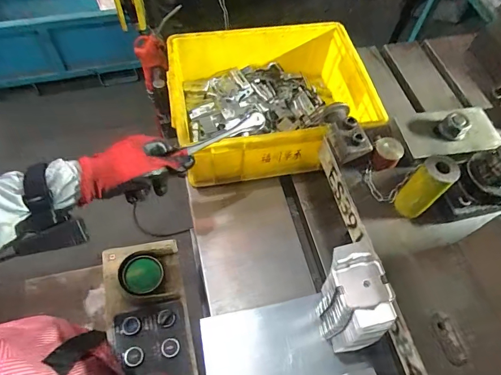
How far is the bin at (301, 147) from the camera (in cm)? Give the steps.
Endpoints: (170, 108), (385, 108)
True size ≈ 39.9 cm
Size in pixels = 385 − 170 = 215 px
Focal length ≈ 360 px
Distance from the camera = focal length × true size ÷ size in pixels = 360 × 39.9 ÷ 215 = 66.8 cm
